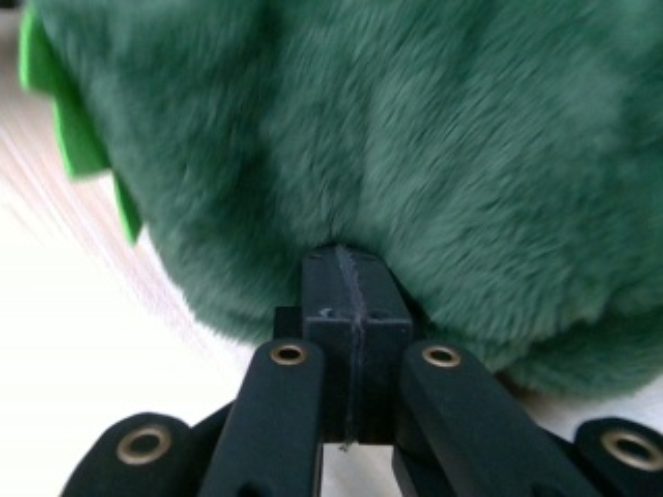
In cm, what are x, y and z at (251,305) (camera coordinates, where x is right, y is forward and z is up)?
(-1.7, 9.6, -1.2)

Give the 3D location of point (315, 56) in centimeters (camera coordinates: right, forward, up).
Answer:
(-0.3, 9.4, 4.0)

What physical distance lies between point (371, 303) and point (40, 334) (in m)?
0.116

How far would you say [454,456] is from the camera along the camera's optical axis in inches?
2.14

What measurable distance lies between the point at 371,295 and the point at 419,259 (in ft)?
0.038

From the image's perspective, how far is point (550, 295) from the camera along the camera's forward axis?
9.4cm

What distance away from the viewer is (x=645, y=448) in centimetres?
5.7

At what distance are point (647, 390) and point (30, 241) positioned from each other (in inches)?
7.26

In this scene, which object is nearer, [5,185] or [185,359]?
[185,359]

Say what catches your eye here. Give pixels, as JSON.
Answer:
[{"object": "bright green felt fringe", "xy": [67, 125]}, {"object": "fur", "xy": [436, 156]}]

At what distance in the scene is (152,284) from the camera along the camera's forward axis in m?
0.138

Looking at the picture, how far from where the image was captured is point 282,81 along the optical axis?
0.097 m

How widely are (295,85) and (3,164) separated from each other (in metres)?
0.149

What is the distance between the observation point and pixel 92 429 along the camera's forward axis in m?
0.119

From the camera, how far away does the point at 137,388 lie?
123 mm

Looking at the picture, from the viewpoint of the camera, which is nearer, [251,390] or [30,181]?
[251,390]

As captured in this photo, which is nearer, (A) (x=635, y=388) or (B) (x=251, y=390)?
(B) (x=251, y=390)

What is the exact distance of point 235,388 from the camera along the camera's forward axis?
0.119 meters
